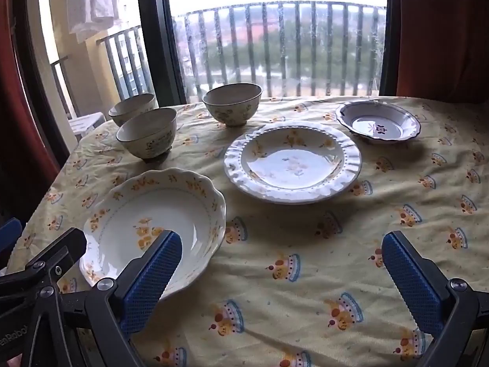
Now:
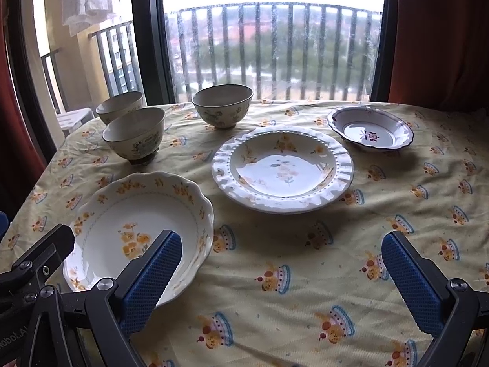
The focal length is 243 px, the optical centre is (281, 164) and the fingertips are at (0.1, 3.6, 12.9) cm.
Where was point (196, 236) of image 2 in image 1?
[209, 227]
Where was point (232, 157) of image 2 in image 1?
[243, 152]
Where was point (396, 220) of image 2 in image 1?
[405, 209]
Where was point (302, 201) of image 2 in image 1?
[312, 192]
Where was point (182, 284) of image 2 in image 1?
[195, 273]
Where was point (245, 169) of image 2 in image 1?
[256, 164]
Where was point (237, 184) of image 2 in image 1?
[248, 177]
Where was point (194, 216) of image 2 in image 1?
[207, 209]
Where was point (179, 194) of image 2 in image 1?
[193, 188]
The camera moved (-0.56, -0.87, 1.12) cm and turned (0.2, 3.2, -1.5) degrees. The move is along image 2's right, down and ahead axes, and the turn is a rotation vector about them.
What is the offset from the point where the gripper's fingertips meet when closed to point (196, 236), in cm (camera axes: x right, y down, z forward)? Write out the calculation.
In image 1: (209, 227)
Lens distortion: small
Corrected for the turn = (209, 227) rotated by (-0.2, -3.2, 1.5) degrees = (192, 227)
Shift in y = 227 - 236 = -9 px, too small to triangulate
Depth ~ 26.3 cm
Right of the camera ~ -9.9 cm
Down from the camera ~ 8.4 cm
Offset = (right, down, depth) - fingertips = (-9.9, 8.4, 26.3) - (0.1, 3.6, 12.9) = (-10.0, 4.8, 13.4) cm
Would closing now pinch that exact spot? no
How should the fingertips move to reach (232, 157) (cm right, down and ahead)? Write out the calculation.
In image 1: (243, 152)
Lens distortion: small
Corrected for the turn = (243, 152) rotated by (-0.2, -3.2, 1.5) degrees = (229, 152)
Shift in y = 152 - 157 = -5 px, too small to triangulate
Depth ~ 36.9 cm
Right of the camera ~ -7.6 cm
Down from the camera ~ -1.1 cm
Offset = (right, down, depth) - fingertips = (-7.6, -1.1, 36.9) - (0.1, 3.6, 12.9) = (-7.7, -4.7, 24.0) cm
Would closing now pinch that exact spot? no
